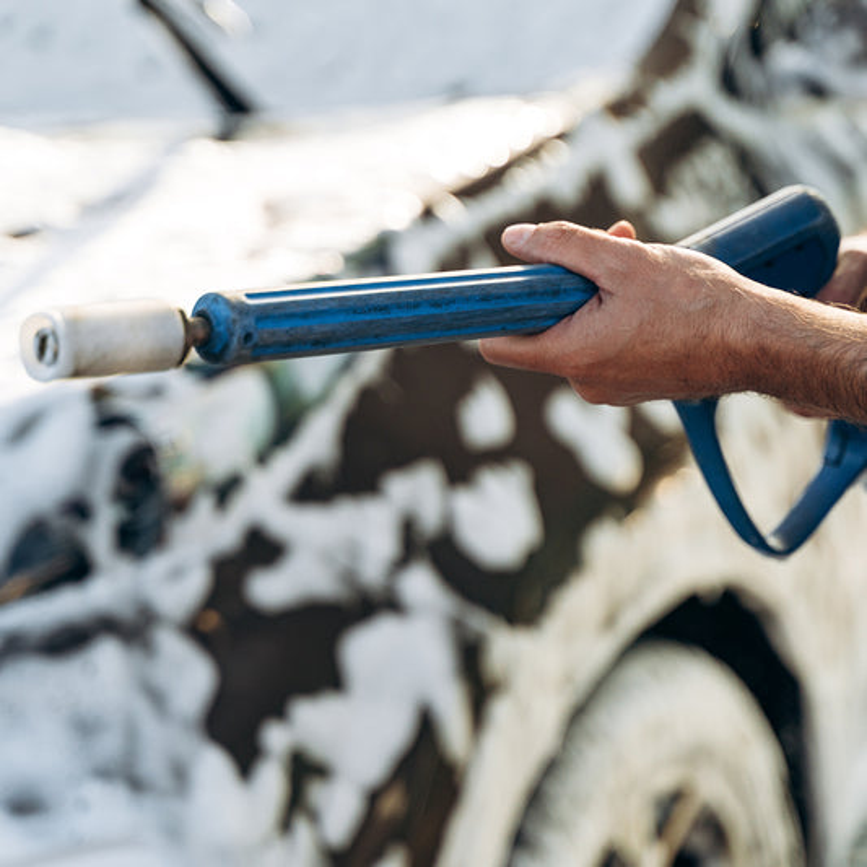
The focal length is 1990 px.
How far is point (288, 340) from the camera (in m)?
2.026
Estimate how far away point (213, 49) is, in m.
3.868
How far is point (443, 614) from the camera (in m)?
2.647
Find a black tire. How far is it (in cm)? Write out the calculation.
Position in the image: (666, 773)
Edges: (529, 806), (779, 750)
Size in pixels = sqrt((779 - 529)**2 + (806 - 750)**2) = 256 px
Physical size ~ 40.0 cm
Distance = focal length * physical size / size in pixels = 1990 * 40.0 / 256 = 310.9 cm
